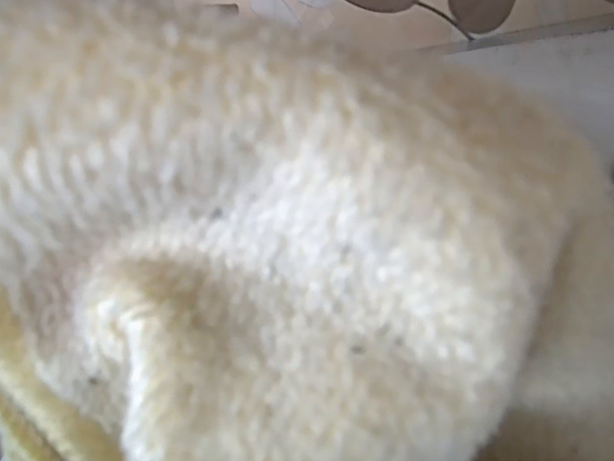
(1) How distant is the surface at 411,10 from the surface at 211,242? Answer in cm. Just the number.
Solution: 50.8
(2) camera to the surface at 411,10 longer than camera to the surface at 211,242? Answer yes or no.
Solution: Yes.
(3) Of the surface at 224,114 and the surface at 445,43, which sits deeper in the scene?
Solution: surface at 445,43
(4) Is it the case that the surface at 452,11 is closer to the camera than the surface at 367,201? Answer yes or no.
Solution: No.
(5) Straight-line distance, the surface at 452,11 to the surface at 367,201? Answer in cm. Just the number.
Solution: 50.0
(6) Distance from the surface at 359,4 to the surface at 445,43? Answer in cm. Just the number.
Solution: 9.8
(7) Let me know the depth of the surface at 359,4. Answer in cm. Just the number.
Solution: 51.1
